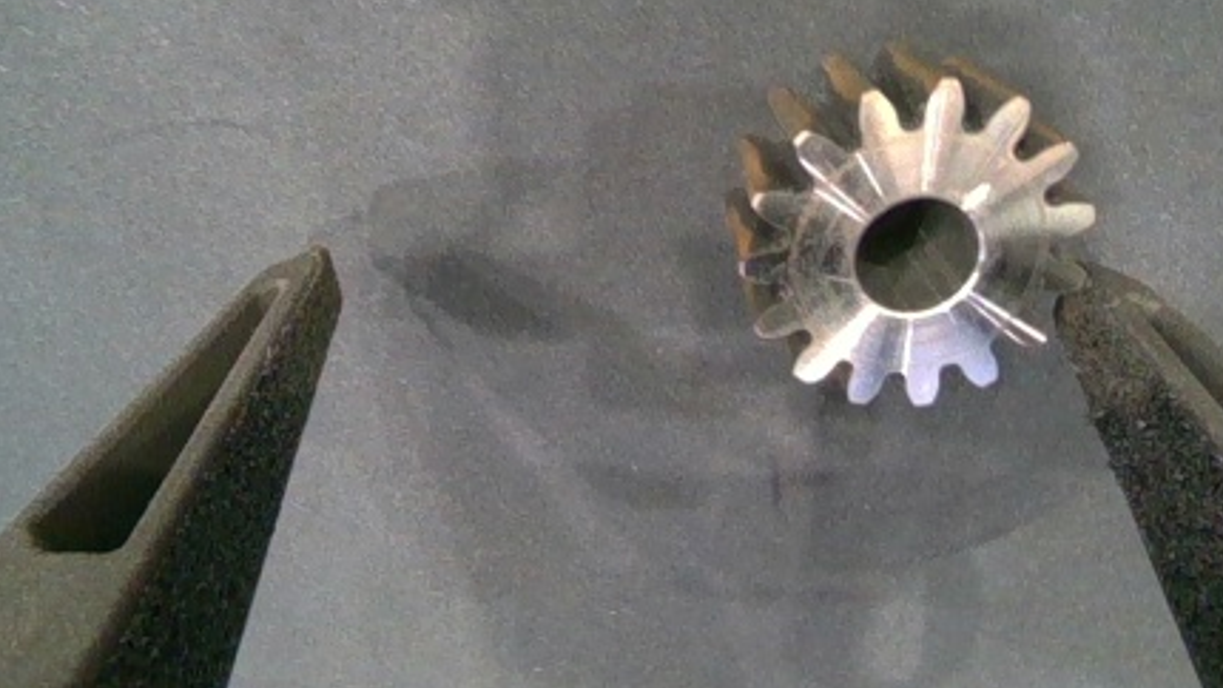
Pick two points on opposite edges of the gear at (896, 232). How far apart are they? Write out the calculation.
Actual span ~ 3.8 cm
Opposite edges: (750, 175), (1046, 292)
Span in pixels = sqrt((1046 - 750)**2 + (292 - 175)**2) = 318 px
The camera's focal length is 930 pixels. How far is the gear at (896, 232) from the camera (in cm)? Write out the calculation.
Depth = focal length * actual span / span in pixels = 930 * 3.8 / 318 = 11.1 cm
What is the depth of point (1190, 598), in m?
0.092
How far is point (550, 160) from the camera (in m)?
0.132
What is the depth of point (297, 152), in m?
0.132
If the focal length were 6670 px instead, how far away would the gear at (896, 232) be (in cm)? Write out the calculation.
Depth = focal length * actual span / span in pixels = 6670 * 3.8 / 318 = 79.7 cm
